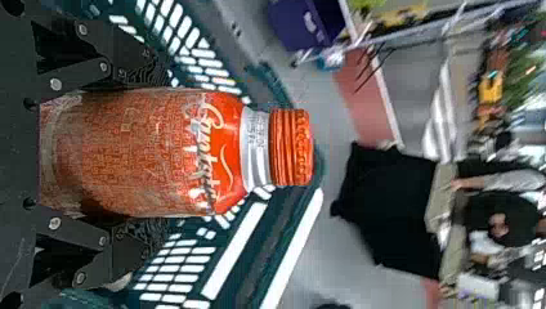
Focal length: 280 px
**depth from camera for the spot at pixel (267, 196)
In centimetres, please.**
40.6 centimetres

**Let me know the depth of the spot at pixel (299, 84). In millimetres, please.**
2095 millimetres

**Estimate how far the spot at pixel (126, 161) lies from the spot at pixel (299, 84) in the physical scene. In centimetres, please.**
205.3 centimetres

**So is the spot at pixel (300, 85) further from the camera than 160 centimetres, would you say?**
Yep

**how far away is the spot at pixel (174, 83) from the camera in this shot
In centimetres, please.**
39.4 centimetres

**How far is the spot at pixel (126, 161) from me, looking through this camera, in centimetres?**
12.8 centimetres

